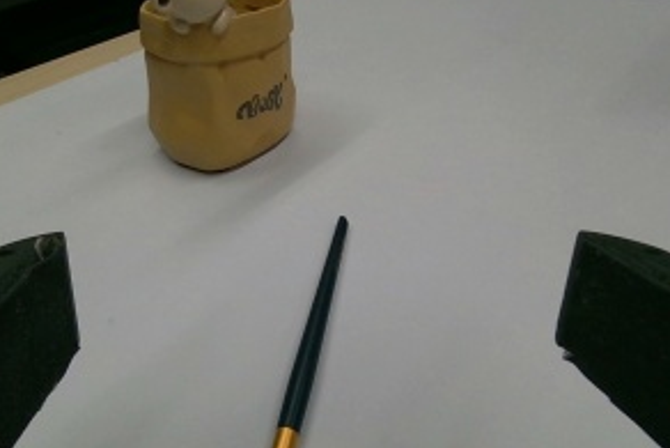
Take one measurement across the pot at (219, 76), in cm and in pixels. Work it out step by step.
Real span ≈ 7.4 cm
Edge pixels: (149, 73), (291, 69)
Apparent span = sqrt((291 - 149)^2 + (73 - 69)^2) = 142 px
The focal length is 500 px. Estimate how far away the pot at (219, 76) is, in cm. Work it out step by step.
Distance from the camera = focal length * real span / apparent span = 500 * 7.4 / 142 = 26.1 cm
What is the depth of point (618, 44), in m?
0.38
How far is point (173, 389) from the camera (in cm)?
17.3
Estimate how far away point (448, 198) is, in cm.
24.7
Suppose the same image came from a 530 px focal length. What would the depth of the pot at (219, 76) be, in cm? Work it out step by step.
Distance from the camera = focal length * real span / apparent span = 530 * 7.4 / 142 = 27.6 cm
